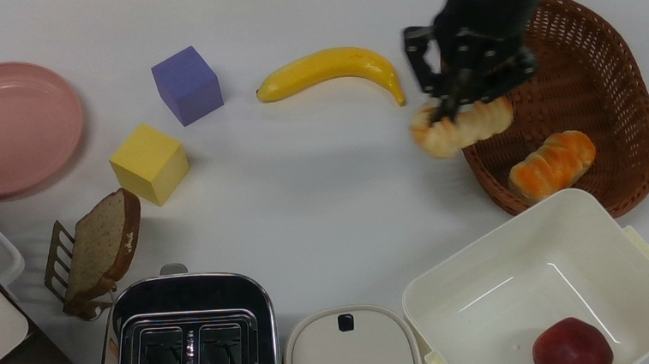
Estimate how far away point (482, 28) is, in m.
0.643
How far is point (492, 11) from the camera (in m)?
0.630
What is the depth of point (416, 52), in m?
0.691
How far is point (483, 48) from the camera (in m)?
0.688
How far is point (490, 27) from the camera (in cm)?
64.1
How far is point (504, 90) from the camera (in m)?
0.723
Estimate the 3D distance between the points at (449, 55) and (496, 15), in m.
0.071
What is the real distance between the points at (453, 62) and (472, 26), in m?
0.051
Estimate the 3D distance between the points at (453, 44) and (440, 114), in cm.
8.2
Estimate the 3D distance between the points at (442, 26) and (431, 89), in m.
0.072
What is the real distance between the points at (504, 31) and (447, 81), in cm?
8.6
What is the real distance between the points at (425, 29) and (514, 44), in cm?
8.1
